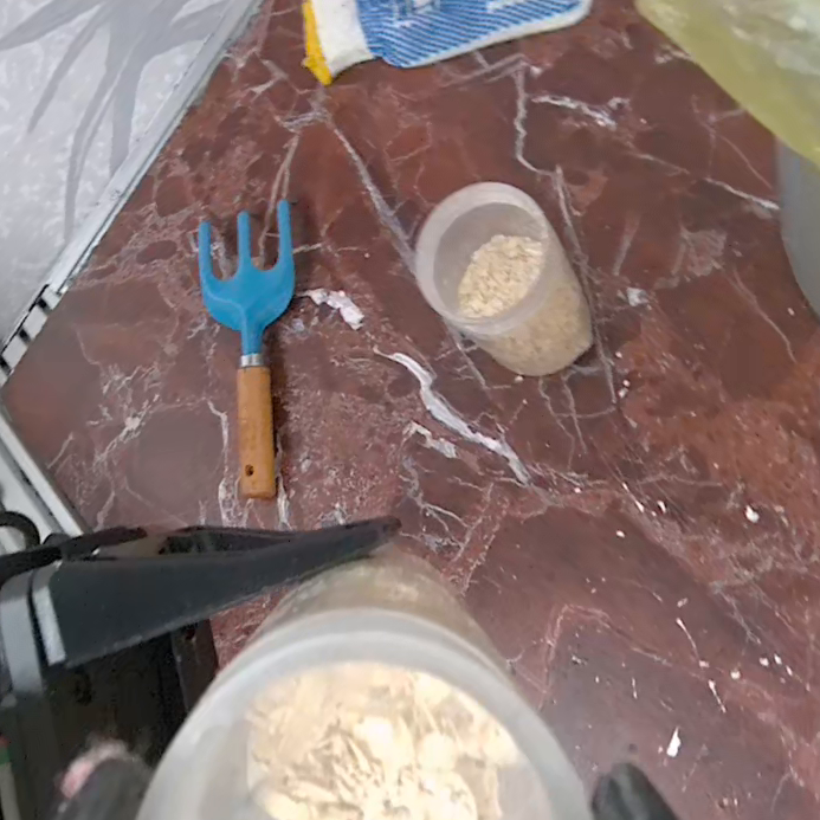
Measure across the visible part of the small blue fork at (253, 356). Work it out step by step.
Actual size ≈ 18.4 cm
Opposite edges: (242, 213), (264, 498)
Size in pixels = √((264 - 242)² + (498 - 213)²) = 286 px
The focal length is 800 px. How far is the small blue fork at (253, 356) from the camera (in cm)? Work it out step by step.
Depth = focal length × actual size / size in pixels = 800 × 18.4 / 286 = 51.5 cm
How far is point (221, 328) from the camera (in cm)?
57.4
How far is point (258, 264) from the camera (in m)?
0.569
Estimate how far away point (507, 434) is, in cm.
46.7
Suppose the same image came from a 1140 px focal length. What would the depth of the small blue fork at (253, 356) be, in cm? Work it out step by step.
Depth = focal length × actual size / size in pixels = 1140 × 18.4 / 286 = 73.3 cm
